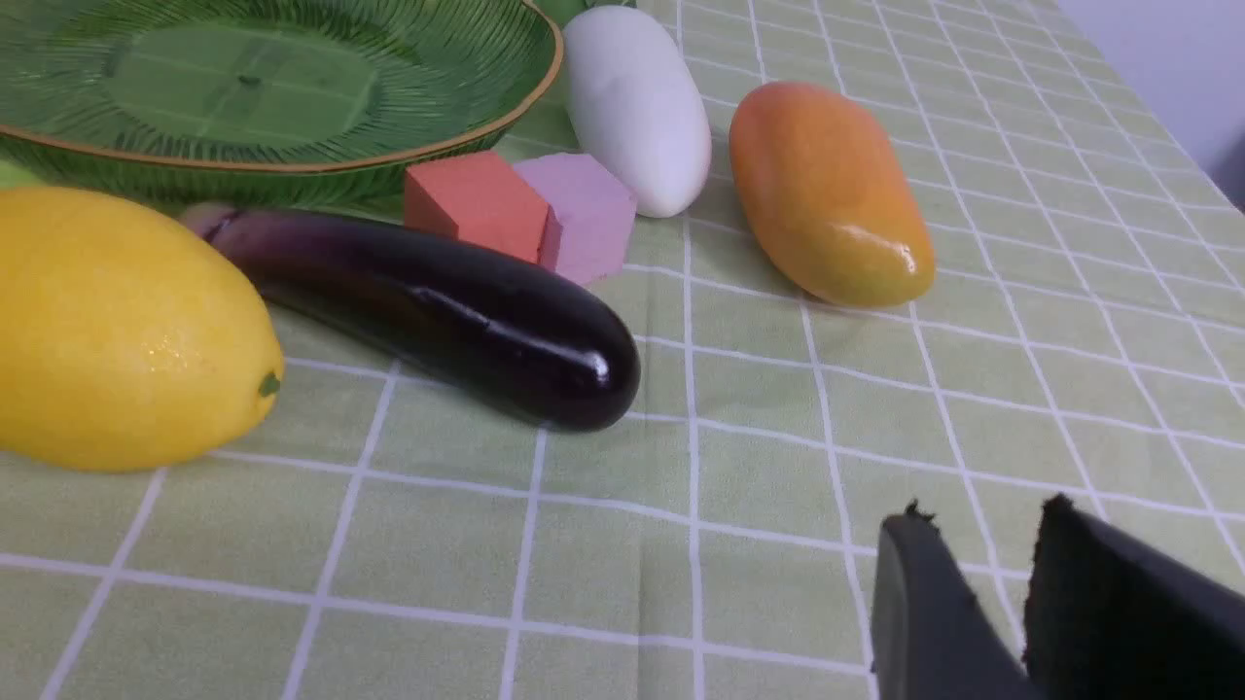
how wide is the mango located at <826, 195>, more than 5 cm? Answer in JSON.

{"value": true}

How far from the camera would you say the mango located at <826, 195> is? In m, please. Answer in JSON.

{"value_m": 0.322}

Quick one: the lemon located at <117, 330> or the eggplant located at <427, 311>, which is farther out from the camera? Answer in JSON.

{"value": "eggplant"}

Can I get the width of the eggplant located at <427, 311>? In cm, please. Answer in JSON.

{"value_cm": 3.8}

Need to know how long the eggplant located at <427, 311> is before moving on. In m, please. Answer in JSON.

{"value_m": 0.129}

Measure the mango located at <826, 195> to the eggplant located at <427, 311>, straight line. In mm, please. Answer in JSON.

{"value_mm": 153}

